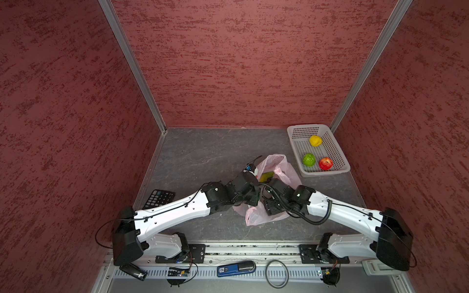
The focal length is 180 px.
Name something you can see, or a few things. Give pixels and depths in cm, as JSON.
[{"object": "aluminium front rail", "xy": [277, 254], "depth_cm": 76.5}, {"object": "blue black handheld device", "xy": [248, 266], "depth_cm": 67.6}, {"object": "small black device", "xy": [136, 272], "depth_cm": 68.4}, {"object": "black cable ring", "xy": [275, 260], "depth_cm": 73.6}]
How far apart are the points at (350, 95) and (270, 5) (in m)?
0.67
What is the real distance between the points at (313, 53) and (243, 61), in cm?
35.0
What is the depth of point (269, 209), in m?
0.73
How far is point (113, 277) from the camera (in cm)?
70.2
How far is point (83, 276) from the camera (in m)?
0.64
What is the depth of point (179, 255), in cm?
64.3
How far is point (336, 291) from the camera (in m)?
1.01
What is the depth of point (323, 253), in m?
0.66
